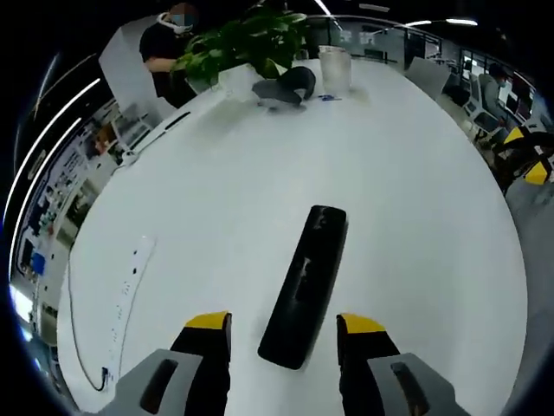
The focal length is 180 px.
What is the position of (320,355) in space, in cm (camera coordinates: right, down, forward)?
(2.9, 11.1, 12.2)

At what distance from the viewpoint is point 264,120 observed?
348 millimetres

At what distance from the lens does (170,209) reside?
25.2 centimetres

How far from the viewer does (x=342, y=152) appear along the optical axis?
0.815 ft

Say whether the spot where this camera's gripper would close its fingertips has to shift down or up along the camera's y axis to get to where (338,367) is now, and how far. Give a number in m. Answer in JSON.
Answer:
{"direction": "down", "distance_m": 0.070}

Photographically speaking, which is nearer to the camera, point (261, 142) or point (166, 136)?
point (261, 142)

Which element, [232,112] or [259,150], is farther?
[232,112]

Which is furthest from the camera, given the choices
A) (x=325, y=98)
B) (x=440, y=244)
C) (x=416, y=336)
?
(x=325, y=98)

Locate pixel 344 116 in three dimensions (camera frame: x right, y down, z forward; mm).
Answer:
(116, -213, 312)

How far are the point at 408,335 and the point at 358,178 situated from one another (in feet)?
0.61

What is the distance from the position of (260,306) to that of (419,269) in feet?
0.52

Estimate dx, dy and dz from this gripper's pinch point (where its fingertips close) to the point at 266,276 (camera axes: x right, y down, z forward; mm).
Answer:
(-17, 2, 46)

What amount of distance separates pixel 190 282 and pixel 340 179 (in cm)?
21.7

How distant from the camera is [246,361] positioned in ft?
0.42

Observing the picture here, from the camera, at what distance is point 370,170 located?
22.0 cm

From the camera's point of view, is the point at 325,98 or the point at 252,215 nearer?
the point at 252,215

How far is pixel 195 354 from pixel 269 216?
0.17 m

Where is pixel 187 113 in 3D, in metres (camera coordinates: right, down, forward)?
(-0.385, -0.423, 0.542)

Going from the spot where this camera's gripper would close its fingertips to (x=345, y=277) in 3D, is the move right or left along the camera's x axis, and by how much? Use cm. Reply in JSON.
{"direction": "right", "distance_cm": 5.7}

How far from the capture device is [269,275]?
17.1cm

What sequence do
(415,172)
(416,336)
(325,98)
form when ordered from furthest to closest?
1. (325,98)
2. (415,172)
3. (416,336)

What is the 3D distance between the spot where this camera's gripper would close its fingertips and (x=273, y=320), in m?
0.03

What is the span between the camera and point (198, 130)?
0.41 metres

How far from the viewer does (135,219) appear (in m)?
0.26

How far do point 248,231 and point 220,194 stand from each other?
0.270ft

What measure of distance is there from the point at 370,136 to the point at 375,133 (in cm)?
1.8

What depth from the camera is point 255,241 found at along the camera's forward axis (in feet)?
0.64
